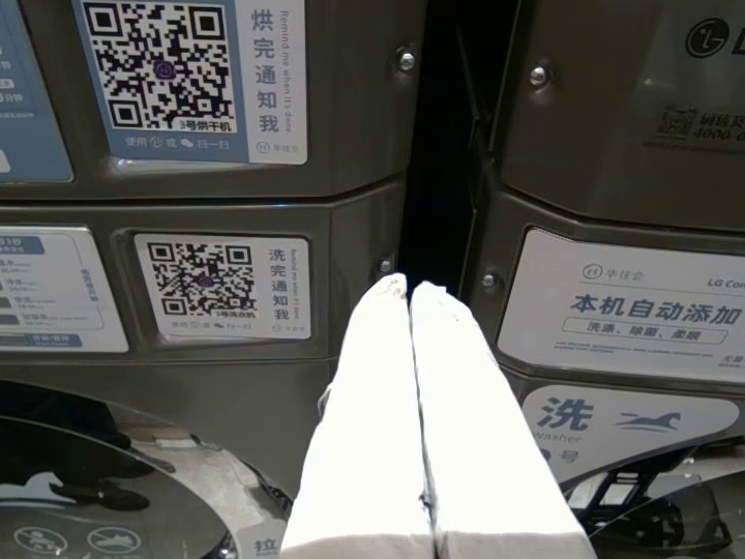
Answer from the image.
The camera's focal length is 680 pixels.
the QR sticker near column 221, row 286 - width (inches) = 3.9
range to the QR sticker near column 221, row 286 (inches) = 16.3
